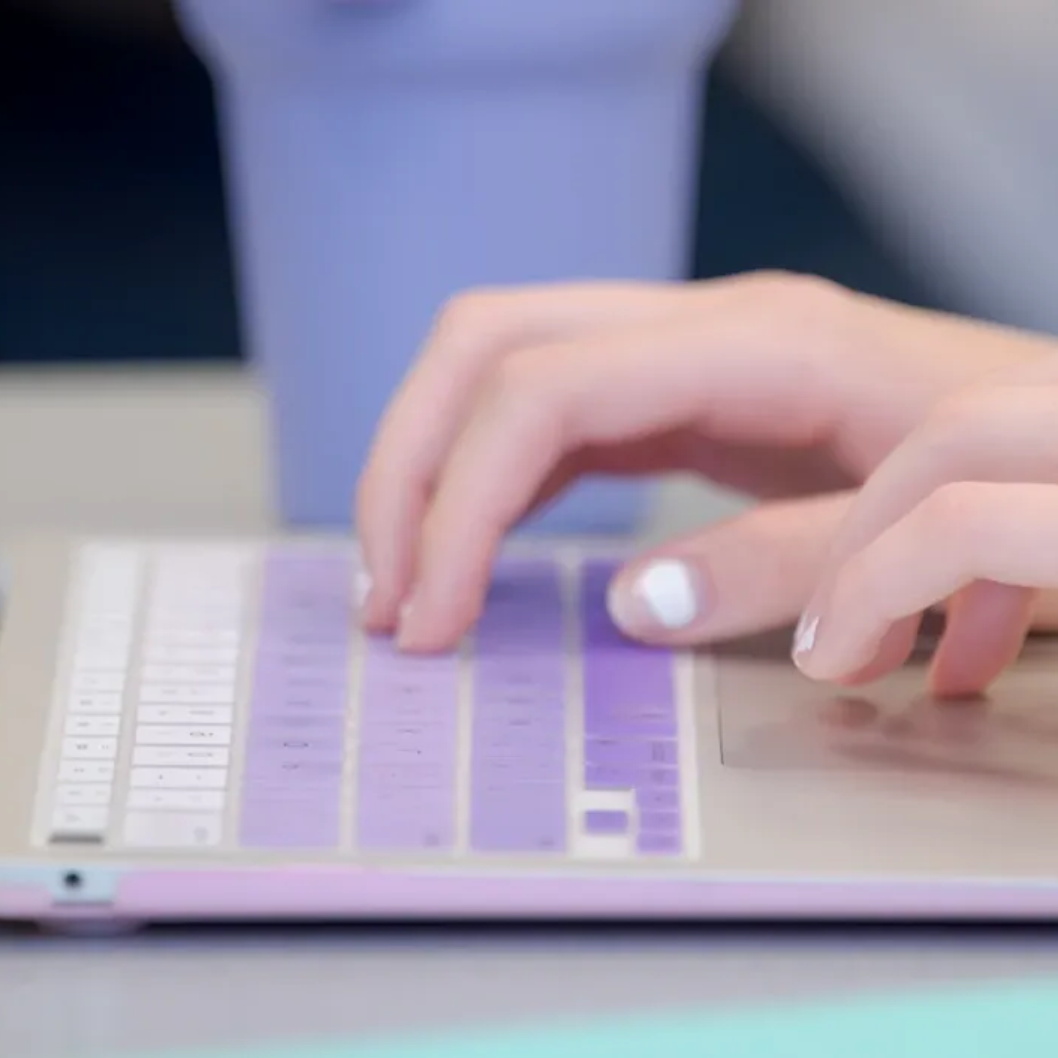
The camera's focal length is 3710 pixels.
1. Say the depth of the laptop keyboard. Measure in m. Roughly is fine. Digits only.
0.62
2. What distance is the trackpad from the camera at in m? Roughly is fine. Digits only.
0.62
